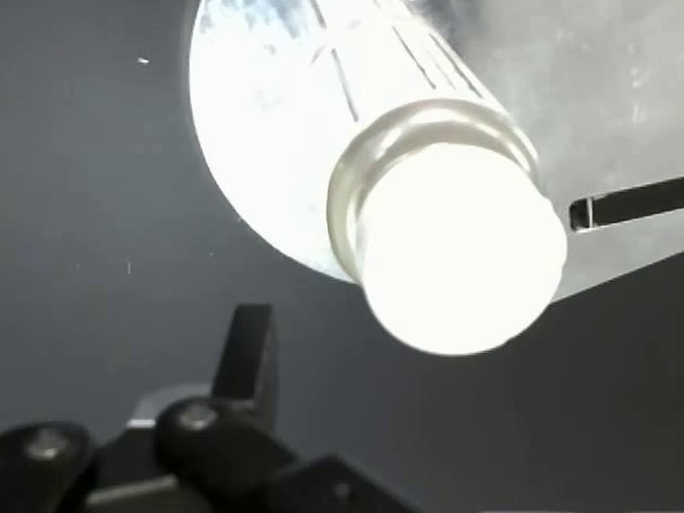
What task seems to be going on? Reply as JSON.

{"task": "the gripper seems to be approaching a white cylindrical object, perhaps to grasp it"}

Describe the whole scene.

A bright, overexposed white cylindrical object with a rounded end lies over a pale, shiny surface with a curved edge. Around it is a plain dark grey surface, with a thin black strip at the right. Blurry black gripper parts show at the lower left.

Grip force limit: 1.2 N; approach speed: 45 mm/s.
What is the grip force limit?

The grip force limit is 1.2 N.

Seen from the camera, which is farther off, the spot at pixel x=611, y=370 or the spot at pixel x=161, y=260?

The spot at pixel x=611, y=370

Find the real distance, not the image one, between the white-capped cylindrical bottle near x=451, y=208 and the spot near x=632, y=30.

5.3 inches

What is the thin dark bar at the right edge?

It is a narrow black strip with a light band near its tip, though exactly what it is isn't clear.

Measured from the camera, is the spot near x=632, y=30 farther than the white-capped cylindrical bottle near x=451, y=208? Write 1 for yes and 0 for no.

1

